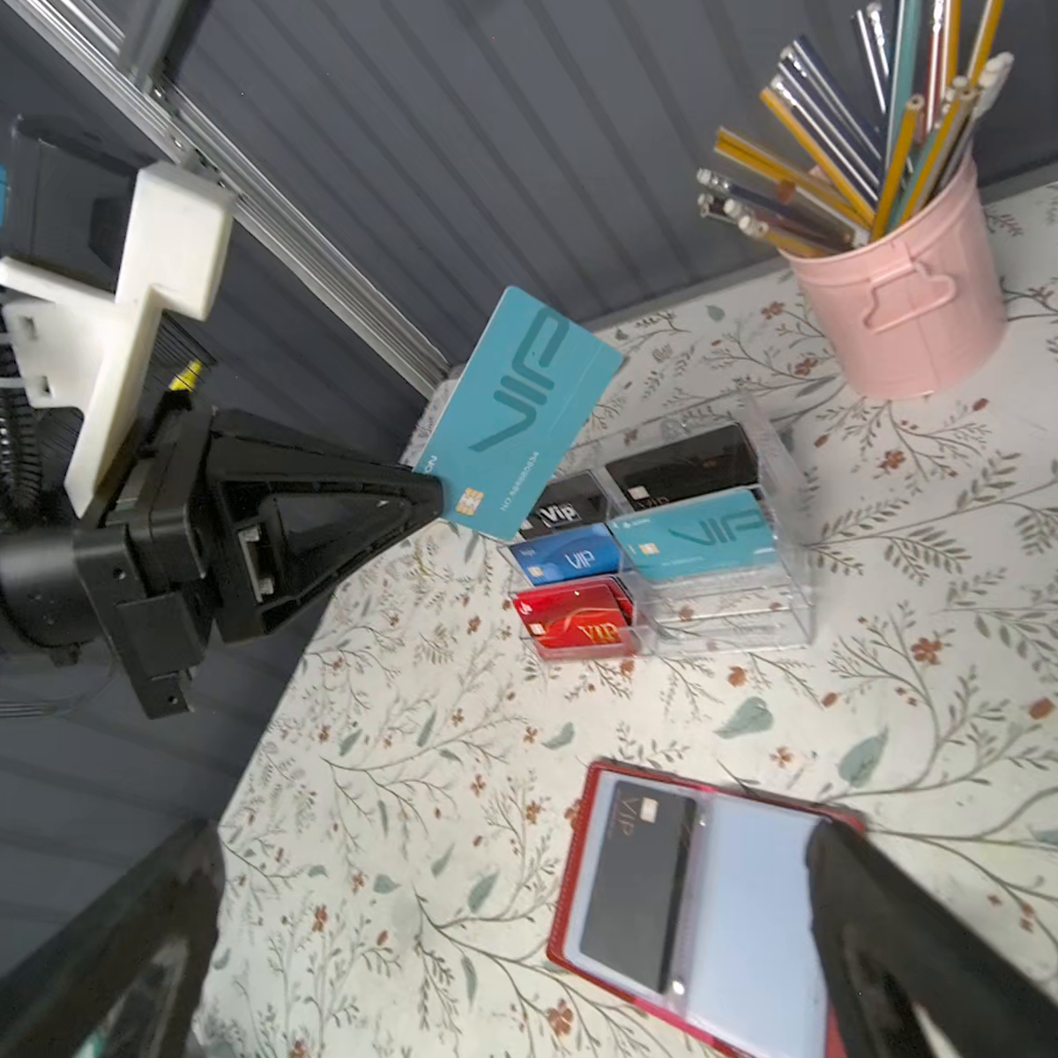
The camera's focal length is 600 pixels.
**Question:** Estimate depth: the black card at pixel (629, 923). (in centimeters) Round it.
**Answer:** 31 cm

**Question:** open gripper how much for the teal VIP card at pixel (540, 368) (centimeters)? Round it.
**Answer:** 5 cm

**Question:** Say which is more distant from the camera: the pink pencil cup at pixel (905, 299) or the teal VIP card at pixel (540, 368).
**Answer:** The pink pencil cup

**Question:** How wide does the black card at pixel (629, 923) measure (centimeters)? Round it.
**Answer:** 5 cm

**Question:** In three-dimensional space, how far apart are the teal VIP card at pixel (540, 368) and the pink pencil cup at pixel (905, 299) (centimeters)? Round it.
**Answer:** 23 cm

**Question:** How big is the teal VIP card at pixel (540, 368) along its longest side (centimeters)? Round it.
**Answer:** 8 cm

